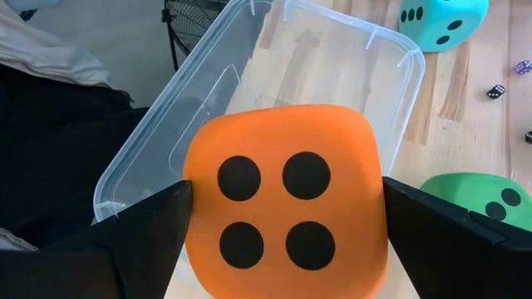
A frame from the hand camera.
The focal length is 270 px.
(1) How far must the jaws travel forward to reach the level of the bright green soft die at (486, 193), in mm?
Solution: 127mm
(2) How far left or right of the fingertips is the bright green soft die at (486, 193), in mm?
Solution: 199mm to the right
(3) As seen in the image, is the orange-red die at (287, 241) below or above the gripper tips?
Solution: below
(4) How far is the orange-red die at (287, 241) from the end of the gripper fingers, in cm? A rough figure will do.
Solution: 2cm
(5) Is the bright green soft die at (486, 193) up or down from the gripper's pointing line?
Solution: down
